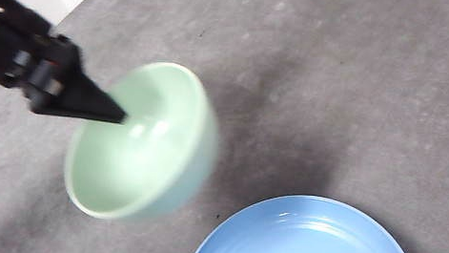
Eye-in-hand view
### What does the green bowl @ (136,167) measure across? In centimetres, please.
13.2

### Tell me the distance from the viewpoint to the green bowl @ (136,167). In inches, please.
15.3

